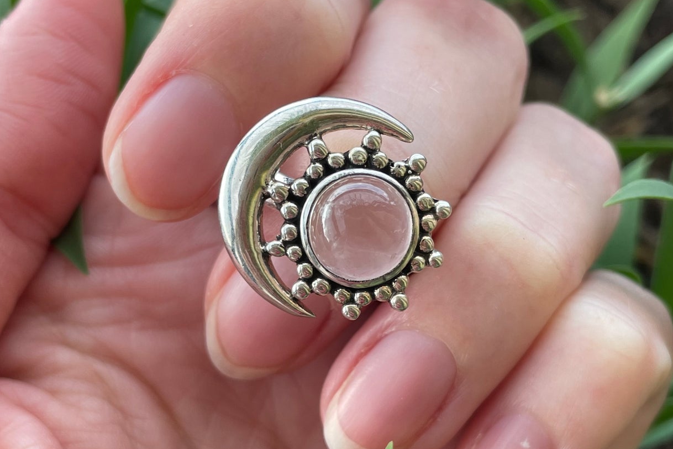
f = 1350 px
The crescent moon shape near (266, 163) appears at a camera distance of 140 mm.
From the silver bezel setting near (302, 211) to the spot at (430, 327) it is 22 mm.
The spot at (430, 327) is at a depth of 155 mm.
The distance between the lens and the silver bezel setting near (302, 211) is 143 mm.
